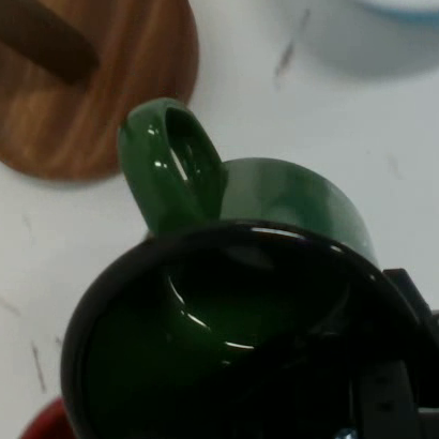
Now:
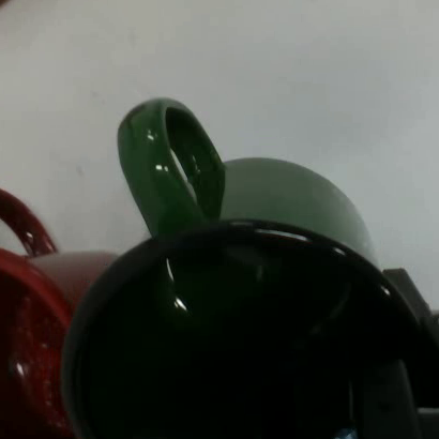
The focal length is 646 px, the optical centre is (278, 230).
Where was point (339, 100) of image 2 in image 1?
[424, 262]
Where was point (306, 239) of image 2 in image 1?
moved
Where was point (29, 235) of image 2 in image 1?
hidden
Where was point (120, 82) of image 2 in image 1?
hidden
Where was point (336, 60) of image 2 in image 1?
[421, 229]
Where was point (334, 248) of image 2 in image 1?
moved
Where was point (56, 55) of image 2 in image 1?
hidden
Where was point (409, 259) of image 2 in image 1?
out of view
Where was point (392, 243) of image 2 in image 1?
out of view
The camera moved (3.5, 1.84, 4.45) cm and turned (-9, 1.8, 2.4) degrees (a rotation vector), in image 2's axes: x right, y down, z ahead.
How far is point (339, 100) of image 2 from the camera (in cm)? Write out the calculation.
Match in image 1: (424, 262)
Lens distortion: small
Corrected for the turn = (424, 262) rotated by (9, -1.8, -2.4) degrees = (403, 155)
Shift in x = 403 − 339 = 64 px
Pixels from centre = 403 − 278 = 125 px
Depth = (focal length × move right − pixels from centre × move ahead) ÷ shift = (646 × 3.5 − 125 × 4.45) ÷ 64 = (2261 − 556.25) ÷ 64 = 1704.75 ÷ 64 = 26.6 cm
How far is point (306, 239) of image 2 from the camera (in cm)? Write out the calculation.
Match in image 1: it moved, so can't triangulate
Depth by eye ≈ 14.3 cm
